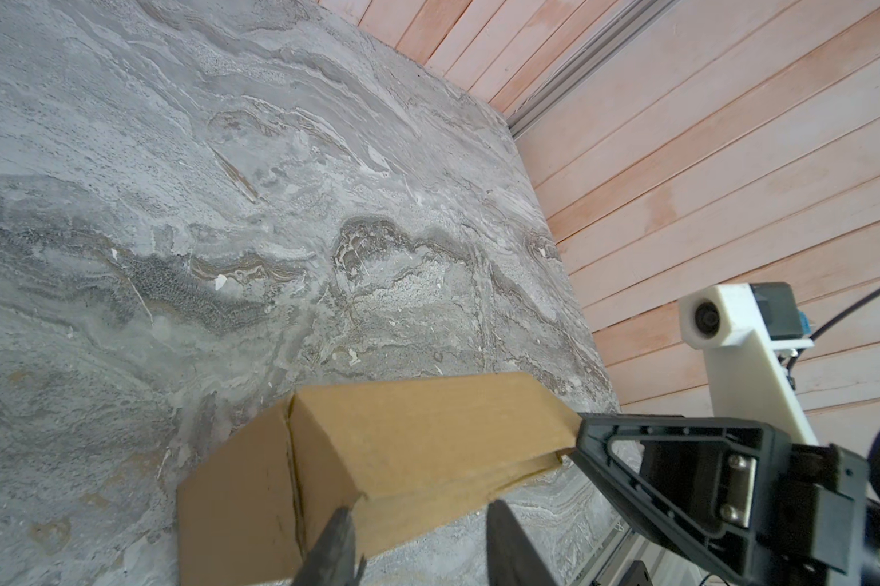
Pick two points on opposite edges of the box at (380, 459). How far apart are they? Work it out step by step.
Real size ≈ 21.8 cm
Edges: (177, 513), (571, 410)
Size in pixels = √((571 - 177)² + (513 - 410)²) = 407 px
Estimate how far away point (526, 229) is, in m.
0.674
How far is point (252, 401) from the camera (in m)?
0.265
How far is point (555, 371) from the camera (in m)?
0.561
